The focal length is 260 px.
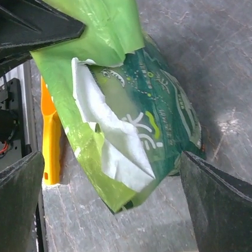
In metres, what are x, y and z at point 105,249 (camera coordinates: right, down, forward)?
(-0.029, 0.175, 0.358)

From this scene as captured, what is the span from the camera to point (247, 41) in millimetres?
309

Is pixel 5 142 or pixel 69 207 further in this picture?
pixel 5 142

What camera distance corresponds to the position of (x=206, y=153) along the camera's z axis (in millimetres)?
312

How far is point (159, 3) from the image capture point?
0.381 metres

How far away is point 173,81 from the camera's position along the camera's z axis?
257 millimetres

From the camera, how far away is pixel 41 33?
0.208m

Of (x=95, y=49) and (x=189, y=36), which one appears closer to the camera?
(x=95, y=49)

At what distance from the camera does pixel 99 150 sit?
0.175 meters

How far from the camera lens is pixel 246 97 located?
0.983 ft

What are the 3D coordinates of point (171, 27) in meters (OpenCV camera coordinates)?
(0.064, -0.140, 0.364)

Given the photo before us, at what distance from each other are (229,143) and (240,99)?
5.3 centimetres

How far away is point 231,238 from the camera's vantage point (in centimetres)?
8.8

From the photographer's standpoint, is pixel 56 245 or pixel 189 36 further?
pixel 56 245

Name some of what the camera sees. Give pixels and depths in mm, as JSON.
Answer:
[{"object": "bag", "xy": [125, 96], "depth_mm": 196}]

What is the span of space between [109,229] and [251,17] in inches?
13.10

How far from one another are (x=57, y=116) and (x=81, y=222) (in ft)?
0.553

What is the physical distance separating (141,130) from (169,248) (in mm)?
196
